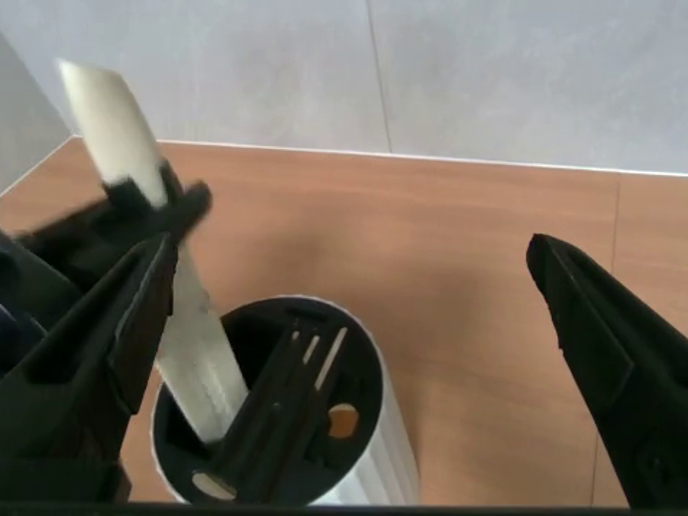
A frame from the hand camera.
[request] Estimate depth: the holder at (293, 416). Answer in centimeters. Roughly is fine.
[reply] It's about 25 centimeters away.
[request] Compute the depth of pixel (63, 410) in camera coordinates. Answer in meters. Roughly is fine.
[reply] Approximately 0.07 meters.
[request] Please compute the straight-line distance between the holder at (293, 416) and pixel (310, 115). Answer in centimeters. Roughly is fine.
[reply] Around 55 centimeters, point to point.
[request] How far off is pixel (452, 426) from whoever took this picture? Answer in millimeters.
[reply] 443 millimeters.
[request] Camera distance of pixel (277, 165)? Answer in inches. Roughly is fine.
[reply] Pixel (277, 165) sits about 31 inches away.
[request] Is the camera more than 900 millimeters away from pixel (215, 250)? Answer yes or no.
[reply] no
